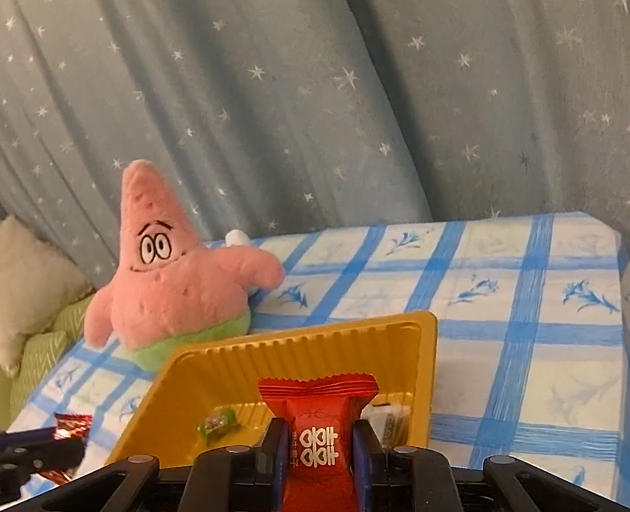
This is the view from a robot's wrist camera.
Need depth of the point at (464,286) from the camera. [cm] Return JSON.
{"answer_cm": 45.8}
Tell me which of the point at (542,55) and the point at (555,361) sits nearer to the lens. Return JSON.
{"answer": "point at (555,361)"}
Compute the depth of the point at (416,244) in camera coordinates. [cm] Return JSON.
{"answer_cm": 57.1}
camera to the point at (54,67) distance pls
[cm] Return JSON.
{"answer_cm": 81.1}
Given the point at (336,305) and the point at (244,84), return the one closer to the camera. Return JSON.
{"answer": "point at (336,305)"}
